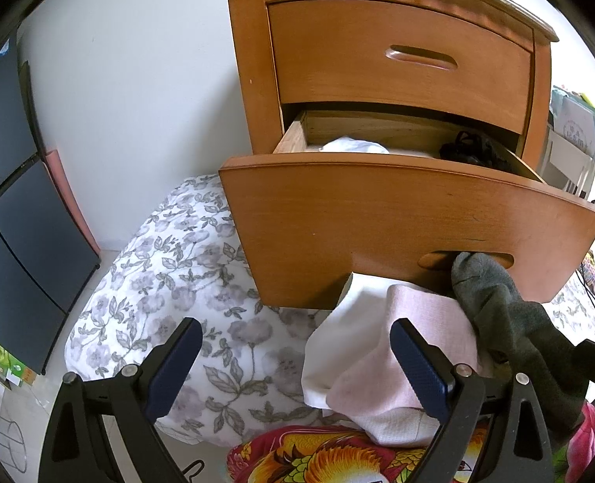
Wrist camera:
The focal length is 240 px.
Q: Where along the depth axis is the surface at [202, 290], counting from the camera? Reply in plain English.
A: The range from the camera to the surface at [202, 290] is 0.402m.
Q: Say which is nearer to the lens: the surface at [241, 128] or the floral quilt @ [171, 282]. Reply in plain English.
A: Comparing how far the surface at [241, 128] and the floral quilt @ [171, 282] are from the camera, the nearer is the floral quilt @ [171, 282].
Q: Given the surface at [211, 328] and the surface at [444, 230], return the one farther from the camera. Reply in plain English.
A: Ranking the surface at [211, 328] and the surface at [444, 230] by depth, the farther comes out as the surface at [211, 328].
Q: Which is closer: the surface at [429, 271], the surface at [188, 78]? Reply in plain English.
A: Comparing the surface at [429, 271] and the surface at [188, 78], the smaller distance from the camera belongs to the surface at [429, 271].
Q: the surface at [452, 130] further than 0.2m from cam
A: Yep
Q: I want to know how far the floral quilt @ [171, 282] is from the surface at [202, 290]. Reply in plain English.
A: From the floral quilt @ [171, 282] to the surface at [202, 290] it is 0.082m.
